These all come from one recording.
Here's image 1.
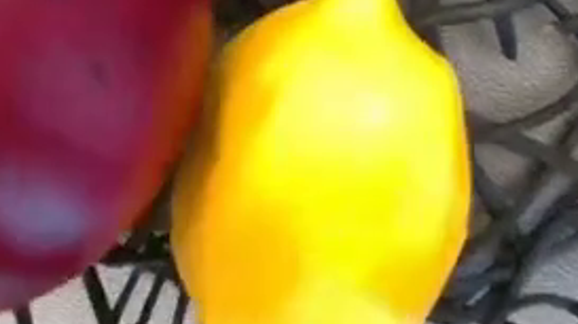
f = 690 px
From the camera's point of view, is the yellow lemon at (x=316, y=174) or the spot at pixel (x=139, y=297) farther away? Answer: The spot at pixel (x=139, y=297)
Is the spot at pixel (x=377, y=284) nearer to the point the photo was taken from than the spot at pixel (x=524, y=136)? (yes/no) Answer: Yes
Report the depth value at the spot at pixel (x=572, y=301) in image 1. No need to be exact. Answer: About 165 millimetres
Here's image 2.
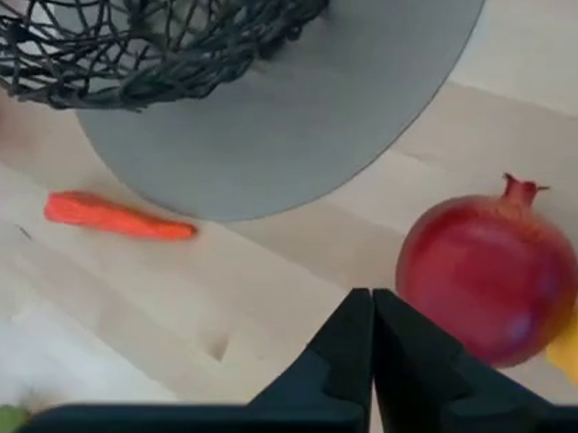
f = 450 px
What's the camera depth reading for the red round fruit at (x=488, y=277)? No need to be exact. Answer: About 186 millimetres
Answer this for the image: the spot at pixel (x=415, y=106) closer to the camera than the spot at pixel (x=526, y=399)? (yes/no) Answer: No
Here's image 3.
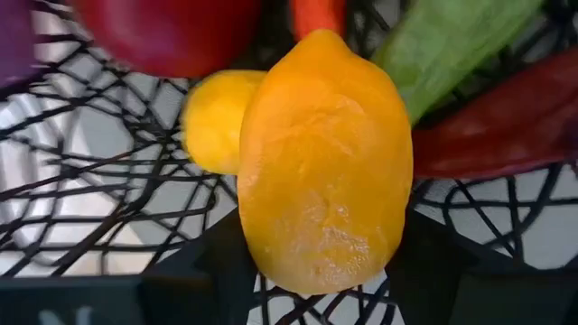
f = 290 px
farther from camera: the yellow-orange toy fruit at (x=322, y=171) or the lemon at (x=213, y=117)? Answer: The lemon
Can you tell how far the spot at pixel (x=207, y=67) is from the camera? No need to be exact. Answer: About 128 millimetres
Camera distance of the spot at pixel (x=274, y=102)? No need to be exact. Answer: About 70 millimetres
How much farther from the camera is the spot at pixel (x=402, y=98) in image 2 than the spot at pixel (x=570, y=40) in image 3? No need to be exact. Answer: 160 millimetres
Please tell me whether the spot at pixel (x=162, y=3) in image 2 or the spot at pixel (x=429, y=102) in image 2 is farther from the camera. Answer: The spot at pixel (x=162, y=3) in image 2
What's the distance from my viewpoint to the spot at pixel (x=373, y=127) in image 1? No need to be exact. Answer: About 102 millimetres
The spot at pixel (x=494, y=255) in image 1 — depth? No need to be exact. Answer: About 160 millimetres
